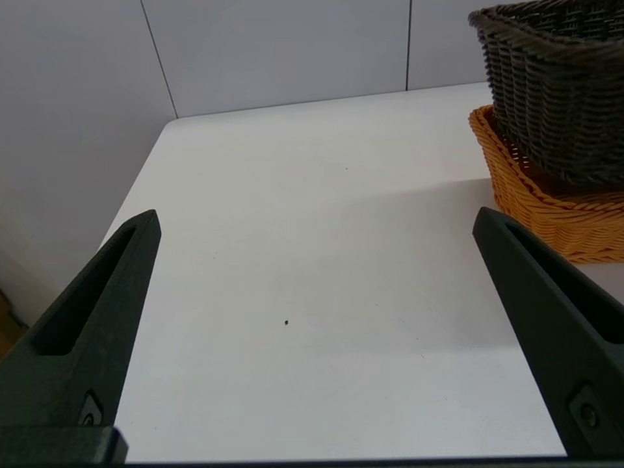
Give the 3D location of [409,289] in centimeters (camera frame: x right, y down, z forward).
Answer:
(8.7, 5.0, 38.3)

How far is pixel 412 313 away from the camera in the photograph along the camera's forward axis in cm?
36.2

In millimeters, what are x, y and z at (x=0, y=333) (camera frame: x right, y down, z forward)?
(-834, 267, 1071)

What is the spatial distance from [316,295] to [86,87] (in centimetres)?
57.6

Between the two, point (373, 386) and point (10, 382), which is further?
point (373, 386)

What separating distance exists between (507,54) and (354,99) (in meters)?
0.40

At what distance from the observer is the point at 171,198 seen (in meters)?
0.53

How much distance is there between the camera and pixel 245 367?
13.12 inches

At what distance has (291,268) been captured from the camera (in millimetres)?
417

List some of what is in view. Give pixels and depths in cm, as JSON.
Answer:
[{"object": "dark basket", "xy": [592, 84], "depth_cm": 27.9}, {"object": "orange basket", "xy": [585, 214], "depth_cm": 30.3}]

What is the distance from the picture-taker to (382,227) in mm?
453

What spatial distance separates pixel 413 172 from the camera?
52.7 cm

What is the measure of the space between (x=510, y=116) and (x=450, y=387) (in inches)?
8.91

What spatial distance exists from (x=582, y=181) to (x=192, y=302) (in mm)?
345

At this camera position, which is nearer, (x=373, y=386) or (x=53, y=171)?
(x=373, y=386)

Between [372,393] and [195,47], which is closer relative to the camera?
[372,393]

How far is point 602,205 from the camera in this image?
0.30m

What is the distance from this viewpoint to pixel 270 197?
512 millimetres
